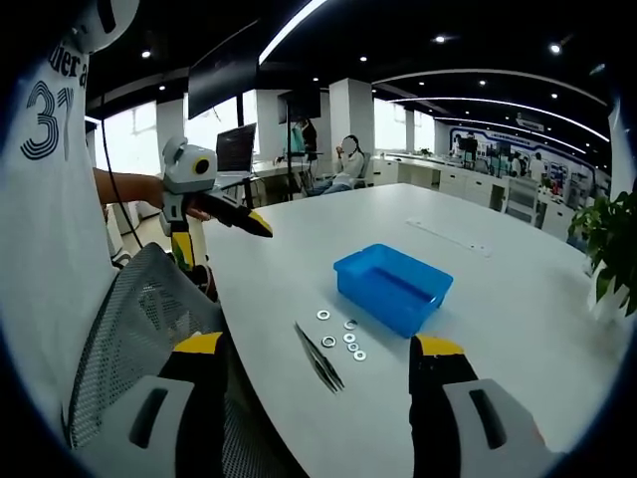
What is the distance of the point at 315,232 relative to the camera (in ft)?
1.914

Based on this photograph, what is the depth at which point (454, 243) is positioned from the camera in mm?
499

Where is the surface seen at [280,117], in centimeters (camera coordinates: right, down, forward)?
(-41.5, -131.8, 188.0)

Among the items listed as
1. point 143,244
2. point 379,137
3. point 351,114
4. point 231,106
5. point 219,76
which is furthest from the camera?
point 379,137

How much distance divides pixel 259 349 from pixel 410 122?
648.2 cm

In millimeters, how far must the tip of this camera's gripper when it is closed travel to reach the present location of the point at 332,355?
141

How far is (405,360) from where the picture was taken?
0.727 feet

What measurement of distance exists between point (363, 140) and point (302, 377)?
4.570m

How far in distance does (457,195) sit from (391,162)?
1.262 meters

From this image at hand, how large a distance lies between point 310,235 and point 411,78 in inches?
188.79

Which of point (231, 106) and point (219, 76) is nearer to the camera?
point (219, 76)

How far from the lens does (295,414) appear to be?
167 millimetres

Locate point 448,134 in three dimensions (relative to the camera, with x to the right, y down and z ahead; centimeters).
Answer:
(396.5, -336.5, 498.6)

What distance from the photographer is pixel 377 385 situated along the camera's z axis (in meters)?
0.195

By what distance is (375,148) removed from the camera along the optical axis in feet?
15.073

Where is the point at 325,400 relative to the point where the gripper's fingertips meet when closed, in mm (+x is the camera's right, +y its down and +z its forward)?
(2, 109, 57)

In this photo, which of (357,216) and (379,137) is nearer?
(357,216)

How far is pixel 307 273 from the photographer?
0.409 metres

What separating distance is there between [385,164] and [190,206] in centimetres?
348.1

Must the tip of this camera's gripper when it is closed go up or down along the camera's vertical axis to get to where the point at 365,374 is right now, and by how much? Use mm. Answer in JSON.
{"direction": "down", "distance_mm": 94}

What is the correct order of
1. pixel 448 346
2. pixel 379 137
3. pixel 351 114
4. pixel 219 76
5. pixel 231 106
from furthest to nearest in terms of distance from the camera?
pixel 379 137, pixel 351 114, pixel 231 106, pixel 219 76, pixel 448 346

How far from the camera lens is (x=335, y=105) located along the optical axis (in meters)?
3.756

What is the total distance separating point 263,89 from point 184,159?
14.782 ft

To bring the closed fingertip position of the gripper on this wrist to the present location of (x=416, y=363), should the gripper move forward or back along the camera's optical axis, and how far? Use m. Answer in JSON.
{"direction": "back", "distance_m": 0.051}

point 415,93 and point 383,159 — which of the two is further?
point 415,93

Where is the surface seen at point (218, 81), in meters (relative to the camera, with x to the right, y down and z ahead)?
(-0.464, -0.742, 0.662)

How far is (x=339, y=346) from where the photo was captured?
254 millimetres
